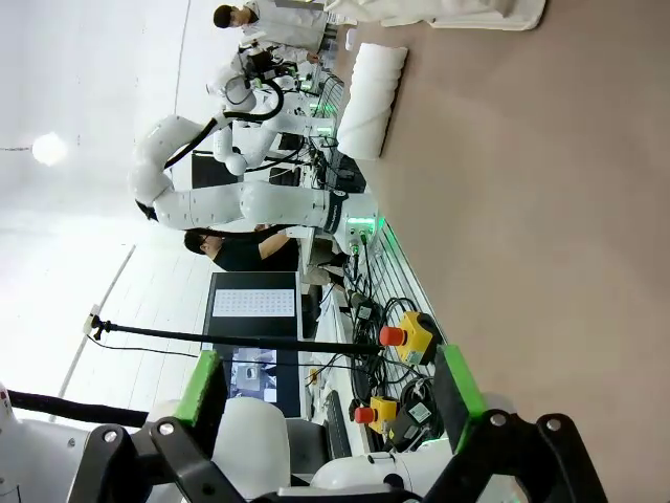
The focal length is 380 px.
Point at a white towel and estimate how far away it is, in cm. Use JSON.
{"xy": [374, 88], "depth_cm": 59.8}
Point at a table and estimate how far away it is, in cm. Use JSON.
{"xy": [544, 241], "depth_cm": 26.2}
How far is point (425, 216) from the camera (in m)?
0.48
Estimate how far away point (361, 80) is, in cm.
60.0
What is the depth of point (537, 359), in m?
0.25
